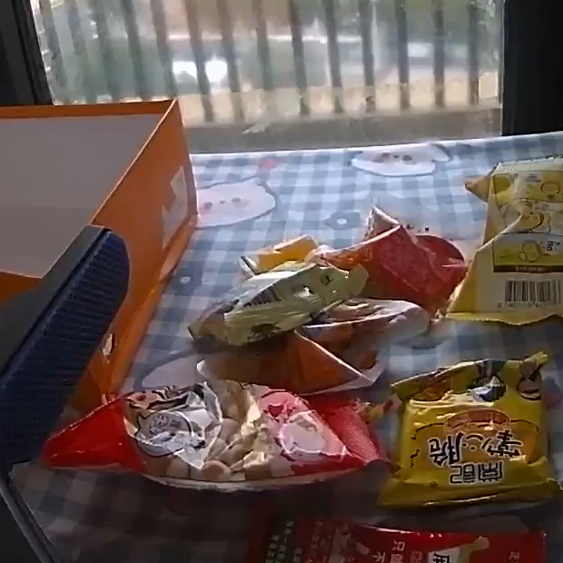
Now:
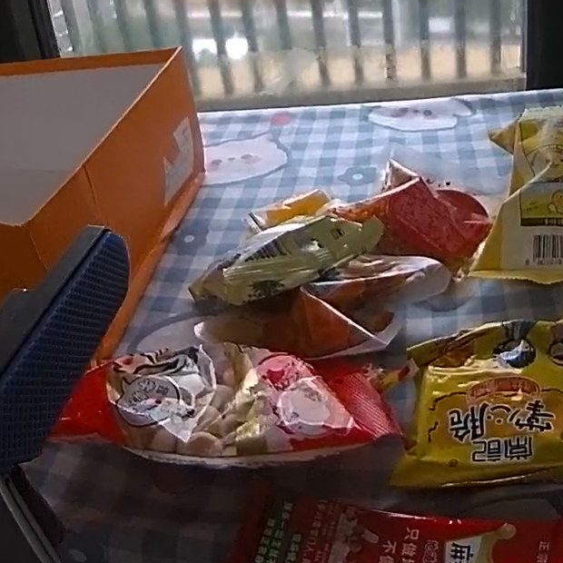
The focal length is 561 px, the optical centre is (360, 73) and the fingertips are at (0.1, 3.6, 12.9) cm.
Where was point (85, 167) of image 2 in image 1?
[94, 220]
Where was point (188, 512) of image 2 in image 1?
[199, 531]
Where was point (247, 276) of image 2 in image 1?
[246, 320]
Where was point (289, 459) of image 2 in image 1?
[290, 482]
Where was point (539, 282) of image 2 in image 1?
[511, 323]
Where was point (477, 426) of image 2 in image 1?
[453, 452]
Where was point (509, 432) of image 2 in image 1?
[482, 458]
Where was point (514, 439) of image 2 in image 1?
[487, 463]
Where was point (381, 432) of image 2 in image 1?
[370, 459]
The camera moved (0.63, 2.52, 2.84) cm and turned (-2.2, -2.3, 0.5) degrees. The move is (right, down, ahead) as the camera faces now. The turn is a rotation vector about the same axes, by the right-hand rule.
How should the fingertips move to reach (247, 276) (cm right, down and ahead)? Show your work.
Match in image 1: (246, 320)
Lens distortion: too large to triangulate
Depth by eye ≈ 27.0 cm
Right of the camera ≈ -5.8 cm
Down from the camera ≈ 10.4 cm
From the fingertips = (right, down, depth) - fingertips = (-5.8, 10.4, 27.0) - (0.1, 3.6, 12.9) = (-5.9, 6.8, 14.1) cm
Between the fingers? no
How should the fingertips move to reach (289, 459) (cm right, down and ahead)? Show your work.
Match in image 1: (290, 482)
Lens distortion: too large to triangulate
Depth by eye ≈ 17.7 cm
Right of the camera ≈ -2.8 cm
Down from the camera ≈ 14.8 cm
From the fingertips = (right, down, depth) - fingertips = (-2.8, 14.8, 17.7) - (0.1, 3.6, 12.9) = (-2.9, 11.2, 4.8) cm
Between the fingers? no
